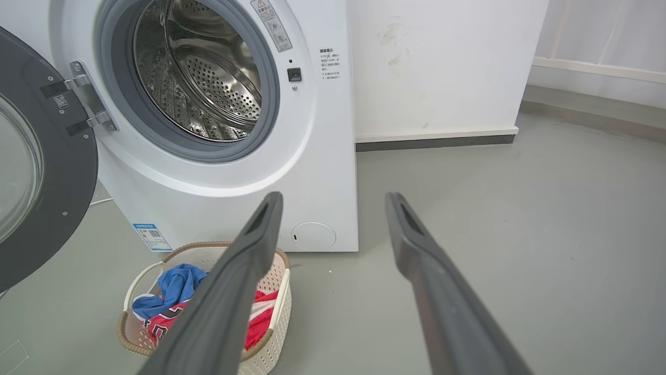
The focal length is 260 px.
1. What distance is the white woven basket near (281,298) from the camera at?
45.5 cm
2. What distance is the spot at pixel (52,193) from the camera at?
44.7 cm
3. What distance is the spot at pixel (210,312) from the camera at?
6.2 cm
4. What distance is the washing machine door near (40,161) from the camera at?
42.2 cm
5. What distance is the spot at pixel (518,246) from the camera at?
70.7 cm
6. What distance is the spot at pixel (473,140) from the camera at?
112.7 cm
